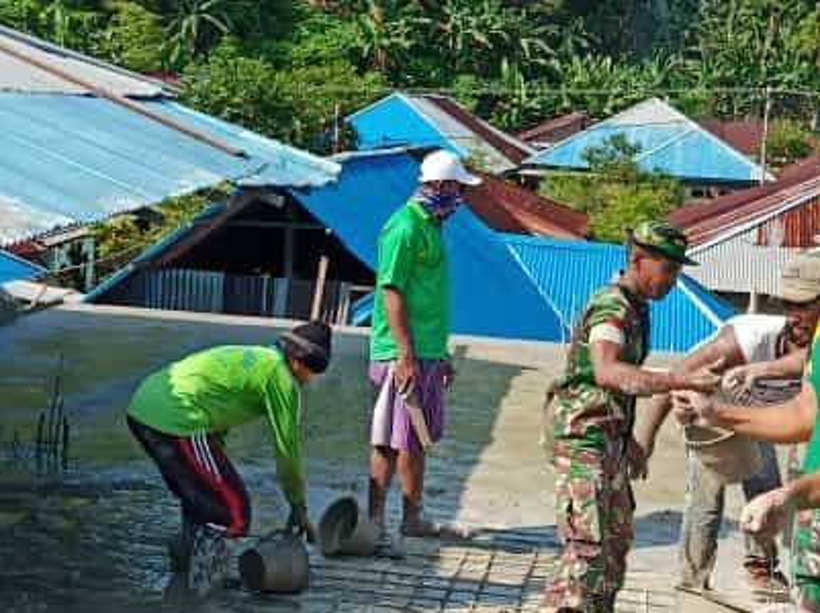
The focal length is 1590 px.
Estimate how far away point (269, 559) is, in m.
6.504
